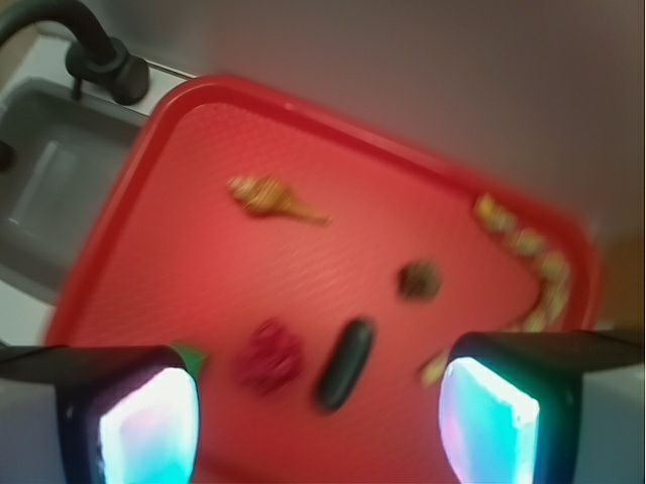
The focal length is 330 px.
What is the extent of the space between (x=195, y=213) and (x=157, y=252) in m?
0.044

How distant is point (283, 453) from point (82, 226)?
10.64 inches

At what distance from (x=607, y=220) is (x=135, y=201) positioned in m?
0.407

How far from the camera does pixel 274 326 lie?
252 millimetres

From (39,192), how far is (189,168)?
16.7 centimetres

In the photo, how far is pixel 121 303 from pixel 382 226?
0.731 feet

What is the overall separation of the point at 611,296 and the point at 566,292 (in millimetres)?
43

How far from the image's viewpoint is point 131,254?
269 mm

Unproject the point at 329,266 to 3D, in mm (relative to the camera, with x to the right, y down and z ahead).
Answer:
(19, 16, 275)

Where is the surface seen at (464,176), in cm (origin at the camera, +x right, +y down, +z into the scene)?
(13.6, -6.1, 28.4)

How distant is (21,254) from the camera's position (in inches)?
11.58

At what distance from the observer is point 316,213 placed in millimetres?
279

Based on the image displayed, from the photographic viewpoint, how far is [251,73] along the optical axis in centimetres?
28.1

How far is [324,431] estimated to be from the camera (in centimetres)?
25.3

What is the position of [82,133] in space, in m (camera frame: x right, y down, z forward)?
(-0.223, -0.113, 0.316)

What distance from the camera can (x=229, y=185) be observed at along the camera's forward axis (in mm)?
268

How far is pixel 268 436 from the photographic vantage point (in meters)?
0.251

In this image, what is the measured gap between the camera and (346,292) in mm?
271
